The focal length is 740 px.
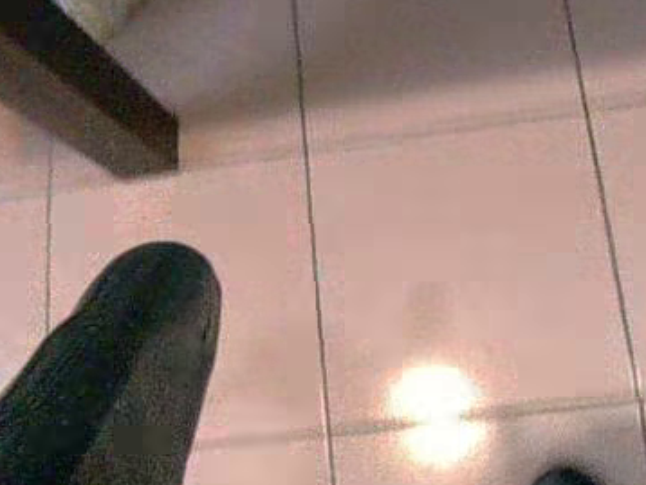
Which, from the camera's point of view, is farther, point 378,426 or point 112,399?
point 378,426

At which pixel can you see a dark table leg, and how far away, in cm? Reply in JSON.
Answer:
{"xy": [8, 56], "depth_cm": 55.6}

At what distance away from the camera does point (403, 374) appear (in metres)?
0.68

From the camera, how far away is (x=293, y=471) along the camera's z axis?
0.69 m

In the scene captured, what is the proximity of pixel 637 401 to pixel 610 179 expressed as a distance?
0.21 meters

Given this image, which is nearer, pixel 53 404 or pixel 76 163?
pixel 53 404

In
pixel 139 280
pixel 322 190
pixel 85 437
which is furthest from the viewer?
pixel 322 190

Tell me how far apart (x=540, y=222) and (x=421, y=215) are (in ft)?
0.38

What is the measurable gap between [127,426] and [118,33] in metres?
0.84

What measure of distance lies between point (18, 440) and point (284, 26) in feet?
2.58

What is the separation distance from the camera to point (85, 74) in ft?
2.04

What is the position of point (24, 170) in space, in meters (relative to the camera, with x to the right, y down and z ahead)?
(-0.317, -0.077, 0.826)

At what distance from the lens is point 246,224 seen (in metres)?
0.75

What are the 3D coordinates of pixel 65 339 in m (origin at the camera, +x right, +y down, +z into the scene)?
(-0.026, 0.010, 0.078)

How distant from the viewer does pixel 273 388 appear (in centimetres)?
70.7

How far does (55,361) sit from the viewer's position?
7.4 centimetres

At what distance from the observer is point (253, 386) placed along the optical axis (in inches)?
28.05

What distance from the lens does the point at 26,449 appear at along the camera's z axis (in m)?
0.06
